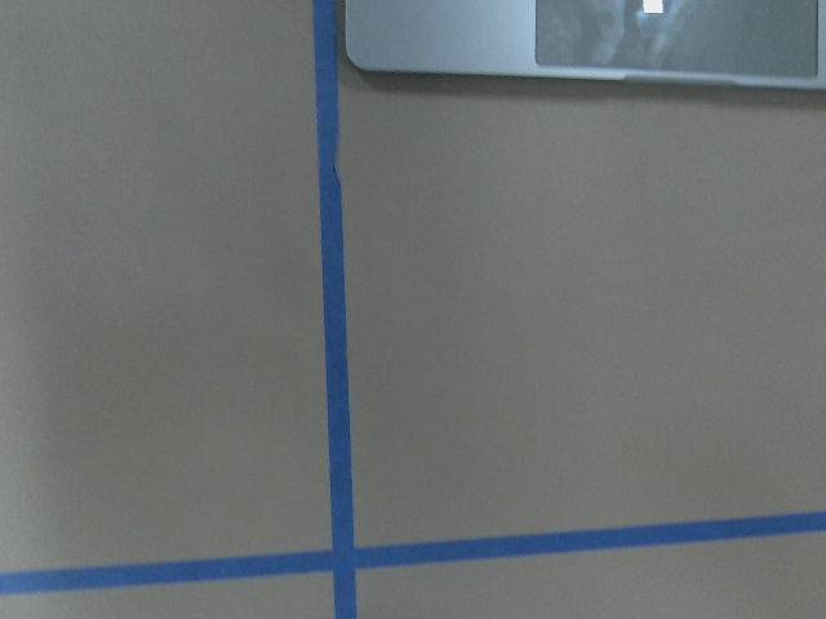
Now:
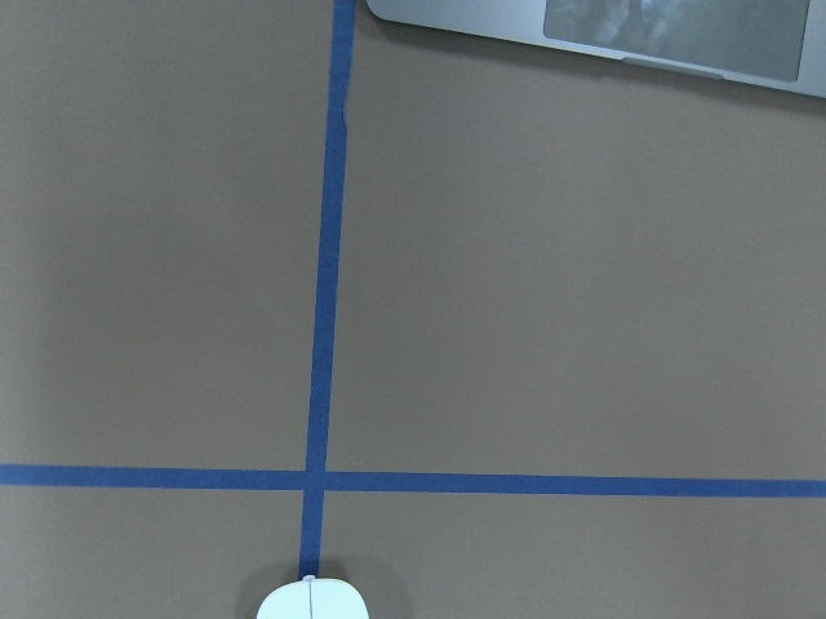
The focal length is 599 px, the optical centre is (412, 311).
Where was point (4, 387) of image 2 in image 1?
[15, 489]
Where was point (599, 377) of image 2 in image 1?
[641, 417]
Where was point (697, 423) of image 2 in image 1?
[757, 458]
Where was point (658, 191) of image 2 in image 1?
[681, 211]
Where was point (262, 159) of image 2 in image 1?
[257, 226]
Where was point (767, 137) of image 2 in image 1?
[793, 139]
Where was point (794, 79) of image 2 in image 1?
[814, 74]
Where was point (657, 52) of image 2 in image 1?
[661, 65]
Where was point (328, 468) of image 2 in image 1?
[357, 545]
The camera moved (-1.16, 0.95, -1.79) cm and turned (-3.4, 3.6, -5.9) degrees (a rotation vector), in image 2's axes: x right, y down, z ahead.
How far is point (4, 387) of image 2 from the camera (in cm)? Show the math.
Match in image 1: (15, 489)
Lens distortion: small
Corrected for the turn = (15, 489) rotated by (3.4, -3.6, 5.9) degrees = (-51, 413)
Disparity in x = -51 - 4 = -55 px
Pixels from centre = -51 - 412 = -463 px
Depth = (focal length · move right - pixels from centre · move ahead) / disparity = (599 · (-1.16) - (-463) · (-1.79)) / (-55) = (-694.84 - 828.77) / (-55) = -1523.61 / (-55) = 27.7 cm
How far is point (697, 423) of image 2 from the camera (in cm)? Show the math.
Match in image 1: (757, 458)
Lens distortion: small
Corrected for the turn = (757, 458) rotated by (3.4, -3.6, 5.9) degrees = (690, 448)
Disparity in y = 448 - 423 = 25 px
Pixels from centre = 448 - 311 = 137 px
Depth = (focal length · move down - pixels from centre · move ahead) / disparity = (599 · 0.95 - 137 · (-1.79)) / 25 = (569.05 - (-245.23)) / 25 = 814.28 / 25 = 32.6 cm
